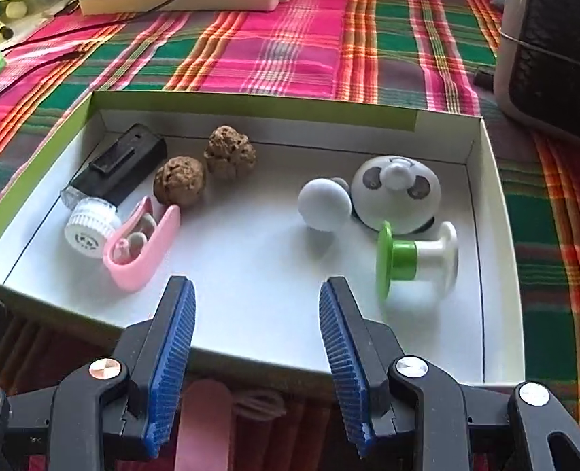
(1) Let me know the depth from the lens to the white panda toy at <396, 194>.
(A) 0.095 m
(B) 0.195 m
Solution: B
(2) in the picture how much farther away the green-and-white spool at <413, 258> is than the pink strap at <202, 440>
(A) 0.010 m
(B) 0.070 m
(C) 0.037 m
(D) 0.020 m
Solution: C
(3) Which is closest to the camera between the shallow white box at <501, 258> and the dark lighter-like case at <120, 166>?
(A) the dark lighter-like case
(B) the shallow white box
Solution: B
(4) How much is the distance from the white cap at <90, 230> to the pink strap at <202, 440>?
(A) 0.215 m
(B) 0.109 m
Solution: B
